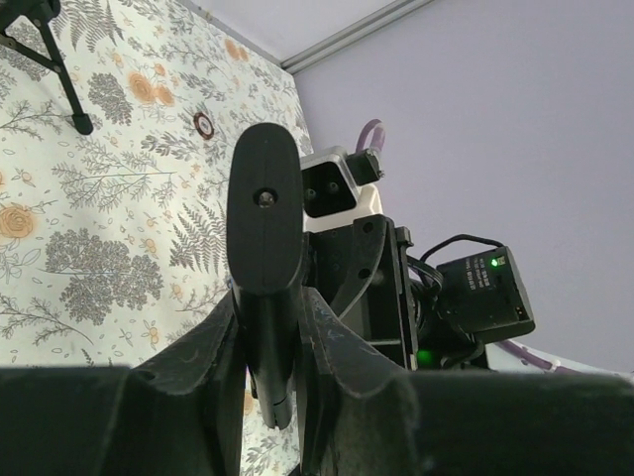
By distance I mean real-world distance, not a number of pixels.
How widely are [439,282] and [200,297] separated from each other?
11.57 inches

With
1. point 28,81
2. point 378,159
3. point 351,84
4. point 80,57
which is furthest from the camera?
point 351,84

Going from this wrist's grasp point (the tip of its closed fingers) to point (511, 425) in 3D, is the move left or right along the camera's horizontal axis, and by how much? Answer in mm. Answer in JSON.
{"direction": "right", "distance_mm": 29}

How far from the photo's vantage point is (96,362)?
35.6 centimetres

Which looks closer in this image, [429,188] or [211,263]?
[211,263]

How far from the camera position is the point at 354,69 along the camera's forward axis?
0.950 meters

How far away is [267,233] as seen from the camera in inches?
3.18

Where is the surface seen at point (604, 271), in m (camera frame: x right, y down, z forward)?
(0.497, 0.058, 0.775)

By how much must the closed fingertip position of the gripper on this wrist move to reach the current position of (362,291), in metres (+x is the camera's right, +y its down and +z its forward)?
(0.039, 0.010, 0.096)

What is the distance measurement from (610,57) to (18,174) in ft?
2.960

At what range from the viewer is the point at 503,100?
2.743 feet

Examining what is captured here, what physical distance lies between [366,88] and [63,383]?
976mm

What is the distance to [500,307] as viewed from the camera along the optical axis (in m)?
0.307

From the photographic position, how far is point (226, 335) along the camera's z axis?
3.83 inches

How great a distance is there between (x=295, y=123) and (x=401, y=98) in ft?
0.747

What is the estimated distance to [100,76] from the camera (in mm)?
451

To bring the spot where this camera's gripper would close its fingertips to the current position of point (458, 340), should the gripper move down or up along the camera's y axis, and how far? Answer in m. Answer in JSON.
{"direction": "down", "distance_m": 0.059}

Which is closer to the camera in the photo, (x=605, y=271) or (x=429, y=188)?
(x=605, y=271)

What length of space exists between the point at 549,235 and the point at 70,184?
782mm

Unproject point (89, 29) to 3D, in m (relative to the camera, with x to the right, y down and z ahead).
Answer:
(-0.255, -0.234, 0.457)

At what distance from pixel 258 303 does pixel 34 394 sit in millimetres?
52

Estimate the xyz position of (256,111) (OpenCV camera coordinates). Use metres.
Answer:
(-0.111, -0.228, 0.764)

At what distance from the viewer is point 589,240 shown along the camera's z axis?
0.783 meters

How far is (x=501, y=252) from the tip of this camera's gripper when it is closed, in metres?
0.224

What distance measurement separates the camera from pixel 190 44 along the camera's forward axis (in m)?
0.633

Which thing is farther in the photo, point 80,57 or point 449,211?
point 449,211

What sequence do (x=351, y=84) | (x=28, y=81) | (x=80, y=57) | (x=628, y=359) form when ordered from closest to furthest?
(x=28, y=81) → (x=80, y=57) → (x=628, y=359) → (x=351, y=84)
